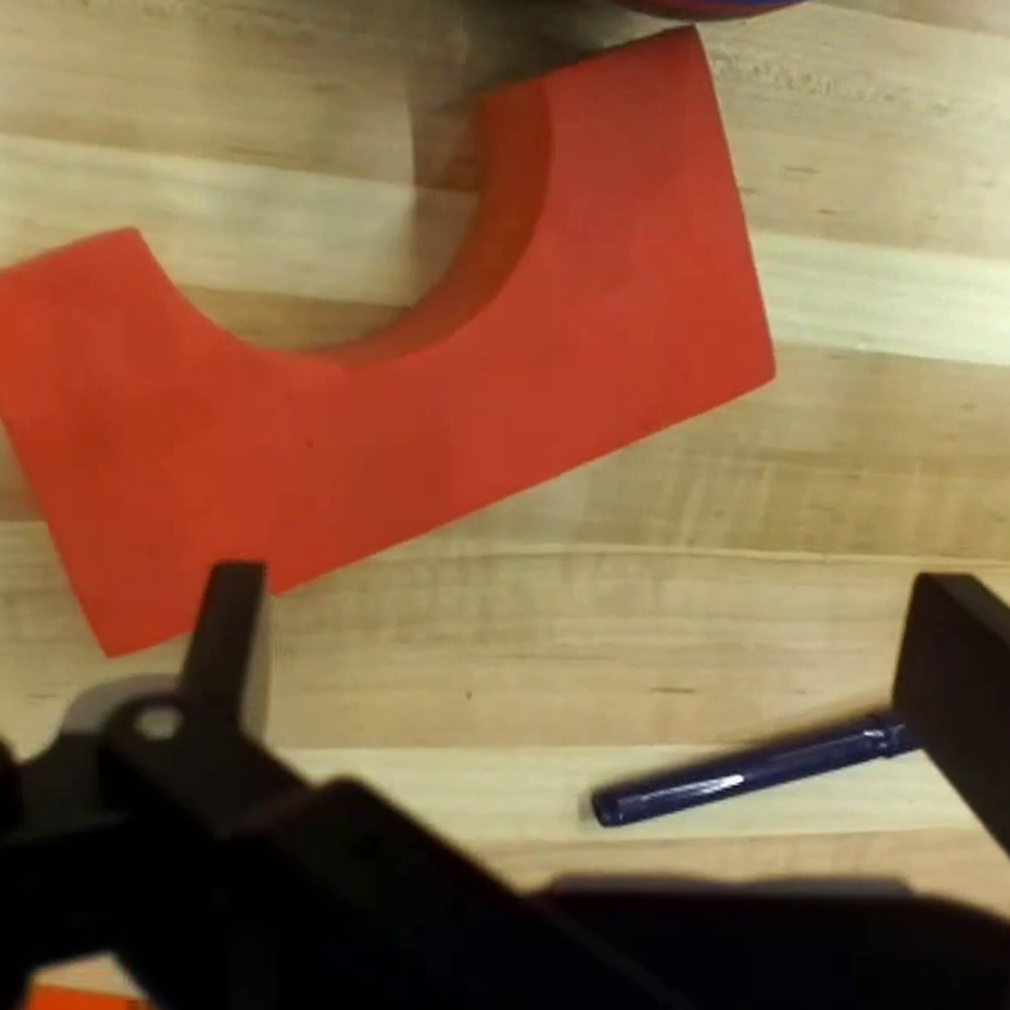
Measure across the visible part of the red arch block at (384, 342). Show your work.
Actual size ≈ 14.9 cm
Edge pixels: (25, 477), (741, 209)
Apparent size = √((741 - 25)² + (477 - 209)²) = 765 px
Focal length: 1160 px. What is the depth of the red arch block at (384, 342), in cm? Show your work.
Depth = focal length · actual size / apparent size = 1160 · 14.9 / 765 = 22.6 cm
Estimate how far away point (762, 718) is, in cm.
31.1
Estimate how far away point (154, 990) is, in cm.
11.0
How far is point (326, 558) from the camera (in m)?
0.22
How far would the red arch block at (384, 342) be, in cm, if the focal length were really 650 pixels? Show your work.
Depth = focal length · actual size / apparent size = 650 · 14.9 / 765 = 12.7 cm
